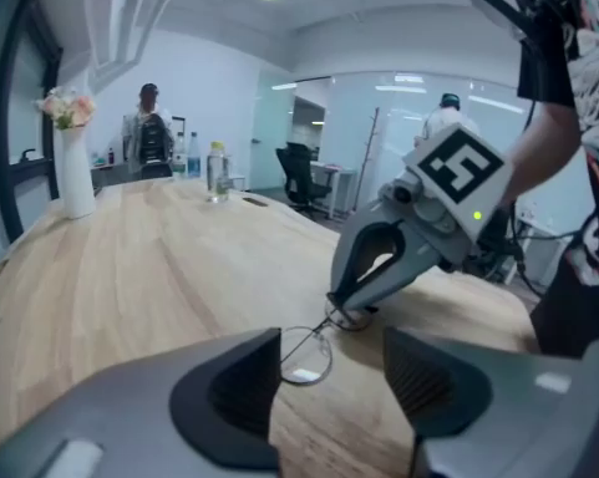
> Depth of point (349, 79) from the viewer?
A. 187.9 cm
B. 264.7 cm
B.
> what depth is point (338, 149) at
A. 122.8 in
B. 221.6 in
A.
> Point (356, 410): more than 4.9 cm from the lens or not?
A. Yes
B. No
A.
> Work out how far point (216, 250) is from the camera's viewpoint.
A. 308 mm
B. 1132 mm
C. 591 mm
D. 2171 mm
A.
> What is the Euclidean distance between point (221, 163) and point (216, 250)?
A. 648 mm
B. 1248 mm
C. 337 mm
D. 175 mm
C.
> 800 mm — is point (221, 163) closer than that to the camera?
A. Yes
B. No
A.
